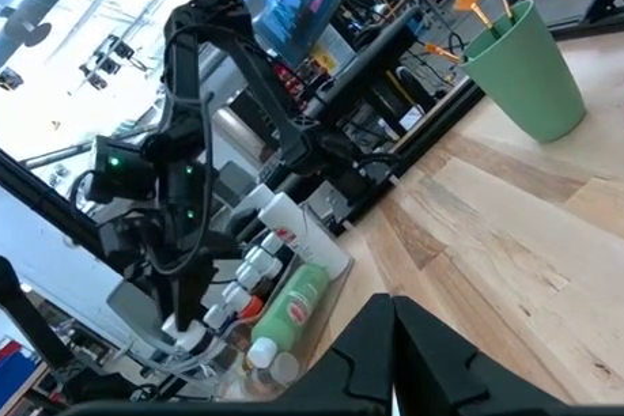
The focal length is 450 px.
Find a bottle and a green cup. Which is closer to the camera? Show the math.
Bottle: at (276, 332), depth ≈ 52.2 cm
Green cup: at (515, 65), depth ≈ 40.7 cm
Compare the depths: 40.7 < 52.2
Closer: green cup
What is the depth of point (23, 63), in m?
4.047
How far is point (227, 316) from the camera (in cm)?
56.6
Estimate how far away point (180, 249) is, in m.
0.495
